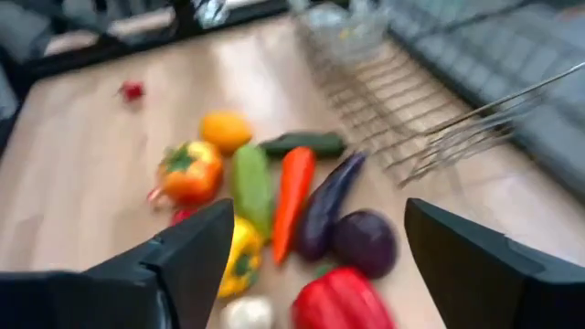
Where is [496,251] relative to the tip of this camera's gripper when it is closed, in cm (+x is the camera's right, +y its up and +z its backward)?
(3.5, -0.1, 4.3)

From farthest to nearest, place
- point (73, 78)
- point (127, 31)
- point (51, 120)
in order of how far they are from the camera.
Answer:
point (127, 31) → point (73, 78) → point (51, 120)

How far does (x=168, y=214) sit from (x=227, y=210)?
0.333 m

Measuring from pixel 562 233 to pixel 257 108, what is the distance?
1.468ft

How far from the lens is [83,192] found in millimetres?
450

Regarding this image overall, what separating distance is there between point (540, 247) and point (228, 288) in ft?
1.056

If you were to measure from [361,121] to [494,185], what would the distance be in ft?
0.625

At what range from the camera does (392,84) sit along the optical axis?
1.613ft

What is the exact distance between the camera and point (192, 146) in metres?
0.400

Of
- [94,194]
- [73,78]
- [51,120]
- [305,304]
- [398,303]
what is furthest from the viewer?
[73,78]

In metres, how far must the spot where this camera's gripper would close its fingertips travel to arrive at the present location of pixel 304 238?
0.203

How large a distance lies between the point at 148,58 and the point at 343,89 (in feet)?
1.607

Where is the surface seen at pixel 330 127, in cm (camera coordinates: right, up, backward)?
(5.7, 5.8, -46.5)

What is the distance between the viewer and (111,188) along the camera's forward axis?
0.448 m

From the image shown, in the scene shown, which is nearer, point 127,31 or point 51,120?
point 51,120

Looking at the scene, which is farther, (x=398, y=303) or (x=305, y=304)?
(x=398, y=303)

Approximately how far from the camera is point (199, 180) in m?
0.370

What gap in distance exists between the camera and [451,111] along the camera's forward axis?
1.424 ft

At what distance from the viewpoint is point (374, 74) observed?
519 millimetres

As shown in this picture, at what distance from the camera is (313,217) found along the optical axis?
1.030ft

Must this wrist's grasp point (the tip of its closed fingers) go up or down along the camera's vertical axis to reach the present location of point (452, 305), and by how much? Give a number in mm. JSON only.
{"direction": "down", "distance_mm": 21}

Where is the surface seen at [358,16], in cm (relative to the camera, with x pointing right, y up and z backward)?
(12.5, 28.6, -57.1)

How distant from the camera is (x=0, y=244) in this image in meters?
0.402

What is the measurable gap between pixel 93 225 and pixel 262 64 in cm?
42.4

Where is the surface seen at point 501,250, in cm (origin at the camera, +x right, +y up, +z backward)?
(4.6, -1.9, -6.6)

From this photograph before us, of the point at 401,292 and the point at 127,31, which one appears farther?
the point at 127,31

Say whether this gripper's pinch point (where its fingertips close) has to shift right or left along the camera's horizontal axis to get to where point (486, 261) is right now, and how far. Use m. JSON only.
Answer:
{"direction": "right", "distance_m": 0.034}
